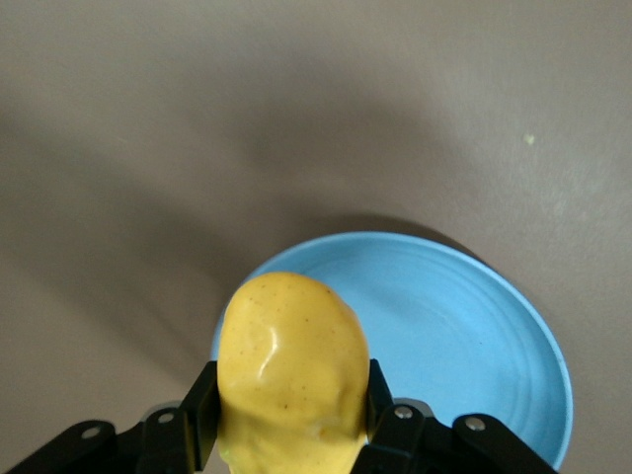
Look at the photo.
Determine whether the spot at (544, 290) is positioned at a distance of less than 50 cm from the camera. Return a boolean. true
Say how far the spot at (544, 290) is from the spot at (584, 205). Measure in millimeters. approx. 46 mm
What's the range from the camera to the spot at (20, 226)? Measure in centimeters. approx. 27.0 cm
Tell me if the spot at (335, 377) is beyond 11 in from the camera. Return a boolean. false
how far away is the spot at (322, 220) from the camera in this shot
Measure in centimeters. approx. 21.5 cm
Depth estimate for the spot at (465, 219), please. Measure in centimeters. approx. 19.6 cm
